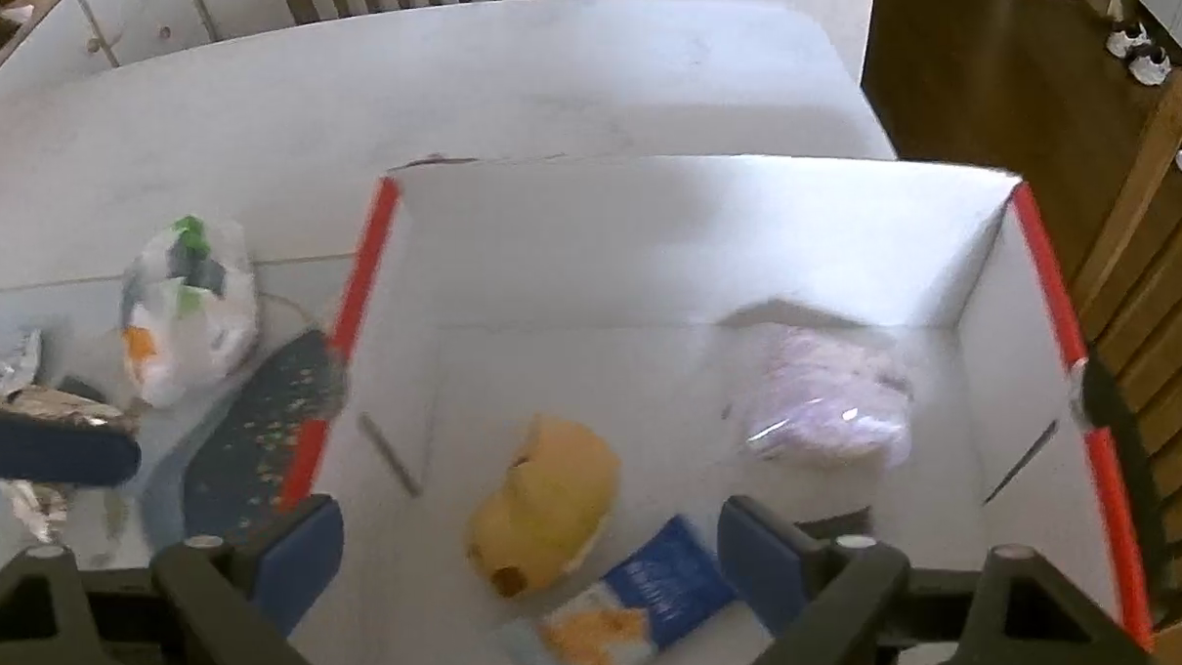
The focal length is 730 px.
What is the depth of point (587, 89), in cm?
49.7
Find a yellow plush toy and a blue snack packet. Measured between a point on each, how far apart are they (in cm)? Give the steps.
Yellow plush toy: at (540, 522), depth ≈ 27.4 cm
Blue snack packet: at (665, 589), depth ≈ 27.7 cm
Difference across the image ≈ 5.9 cm
Depth difference = 27.7 - 27.4 = 0.3 cm
Straight-line distance = √(difference across the image² + depth difference²) = √(5.9² + 0.3²) = 5.9 cm
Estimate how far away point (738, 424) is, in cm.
29.7
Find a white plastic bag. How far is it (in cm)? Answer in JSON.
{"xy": [188, 298], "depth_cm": 36.9}
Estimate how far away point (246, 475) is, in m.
0.35
